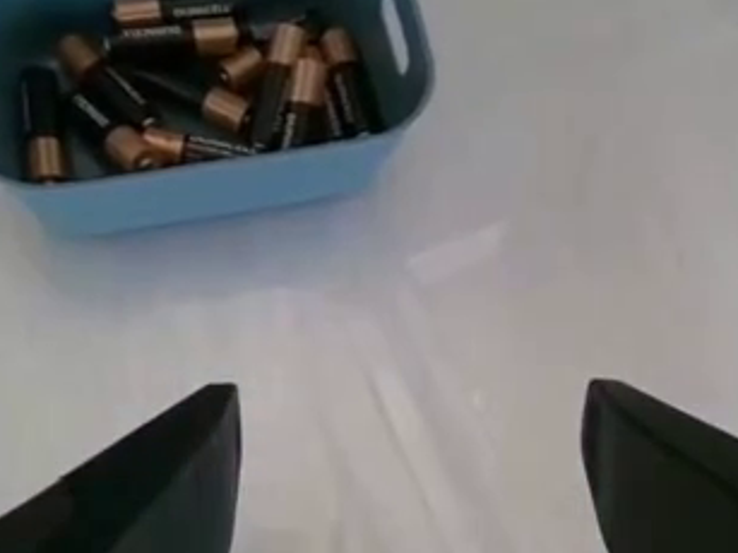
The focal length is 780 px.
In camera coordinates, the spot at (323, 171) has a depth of 272 mm.
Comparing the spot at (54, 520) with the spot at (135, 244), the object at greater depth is the spot at (135, 244).
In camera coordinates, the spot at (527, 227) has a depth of 323 mm.
